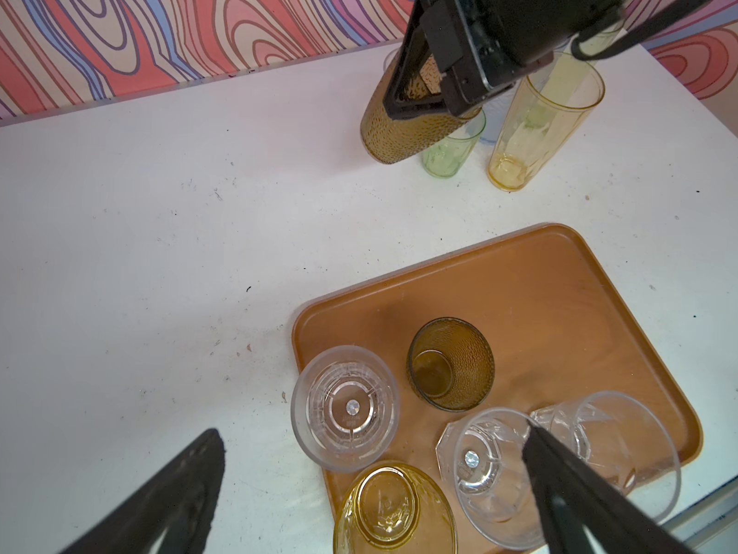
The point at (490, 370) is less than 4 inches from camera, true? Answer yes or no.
No.
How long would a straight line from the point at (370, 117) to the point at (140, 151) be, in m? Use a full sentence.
The point at (140, 151) lies at a distance from the point at (370, 117) of about 0.357 meters.
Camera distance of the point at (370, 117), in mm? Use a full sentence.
In this image, the depth of the point at (370, 117) is roughly 285 millimeters.
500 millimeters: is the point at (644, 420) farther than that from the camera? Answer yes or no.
No.
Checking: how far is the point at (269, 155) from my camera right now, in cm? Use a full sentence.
The point at (269, 155) sits 44.3 centimeters from the camera.
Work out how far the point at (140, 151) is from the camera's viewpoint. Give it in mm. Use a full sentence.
Along the camera's viewing axis, the point at (140, 151) is 438 millimeters out.
